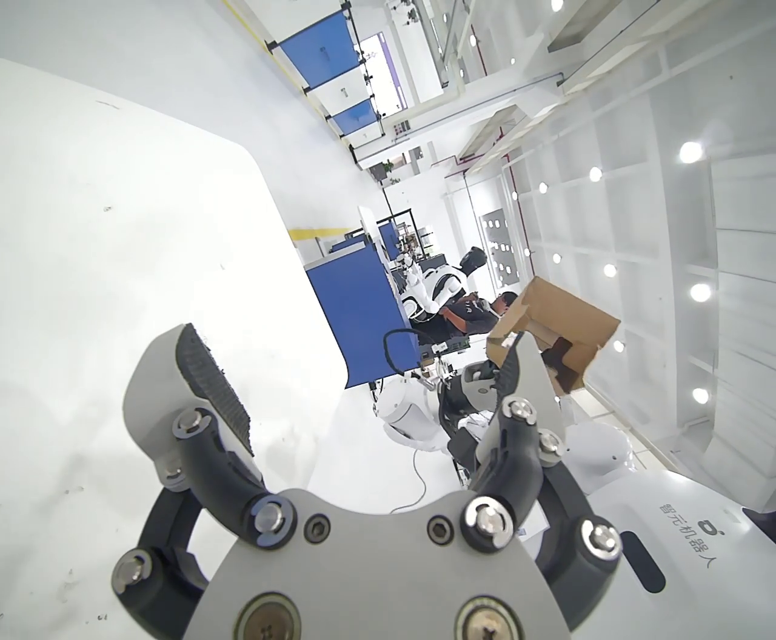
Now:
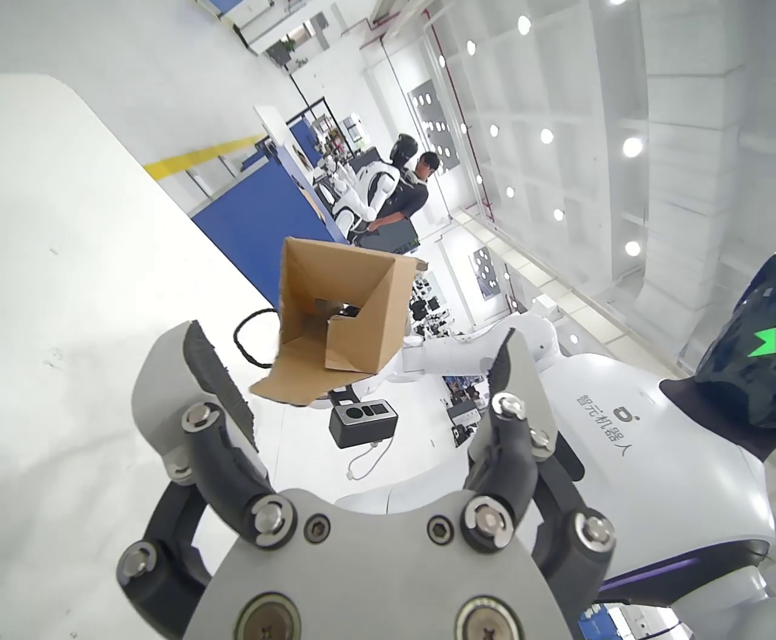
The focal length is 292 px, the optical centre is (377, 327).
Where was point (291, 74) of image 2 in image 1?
[384, 189]
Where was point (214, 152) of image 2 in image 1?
[313, 234]
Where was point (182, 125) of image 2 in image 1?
[294, 208]
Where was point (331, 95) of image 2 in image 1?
[415, 208]
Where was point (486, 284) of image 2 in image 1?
hidden
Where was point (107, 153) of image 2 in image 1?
[266, 211]
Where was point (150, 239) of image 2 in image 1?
[277, 279]
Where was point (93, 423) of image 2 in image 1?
hidden
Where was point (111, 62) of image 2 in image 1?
[258, 152]
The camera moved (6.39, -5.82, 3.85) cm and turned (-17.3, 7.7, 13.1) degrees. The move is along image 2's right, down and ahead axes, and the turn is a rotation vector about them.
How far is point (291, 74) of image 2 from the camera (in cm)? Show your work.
In image 1: (384, 189)
Lens distortion: too large to triangulate
Depth: about 523.1 cm
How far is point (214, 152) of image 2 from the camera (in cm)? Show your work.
In image 1: (313, 234)
Lens distortion: small
Without the rotation = (313, 234) rotated by (17.3, -7.7, -13.1) degrees = (221, 143)
Parallax in y = 143 - 152 = -9 px, too small to triangulate
Depth: about 243.7 cm
